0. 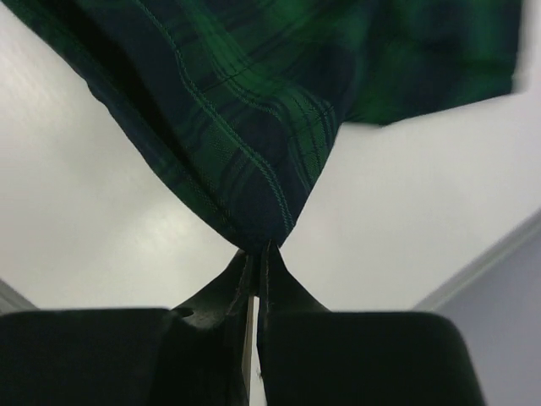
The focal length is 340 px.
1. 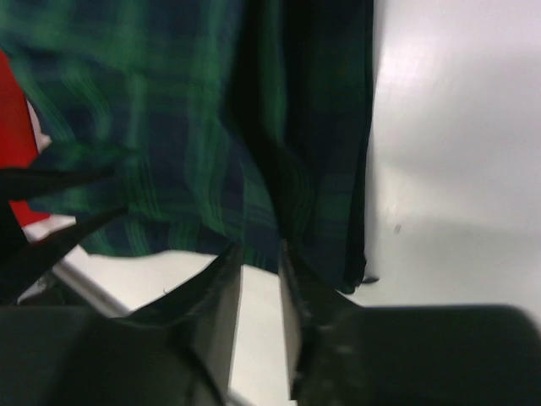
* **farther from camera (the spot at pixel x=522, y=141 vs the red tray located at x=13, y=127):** The red tray located at x=13, y=127.
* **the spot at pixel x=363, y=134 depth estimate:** 21 cm.
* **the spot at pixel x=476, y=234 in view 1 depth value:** 19 cm.
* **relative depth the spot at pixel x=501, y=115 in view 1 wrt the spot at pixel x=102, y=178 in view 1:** -10 cm.
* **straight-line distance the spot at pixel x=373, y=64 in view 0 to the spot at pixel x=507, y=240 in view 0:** 30 cm.
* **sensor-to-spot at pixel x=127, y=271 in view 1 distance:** 44 cm.
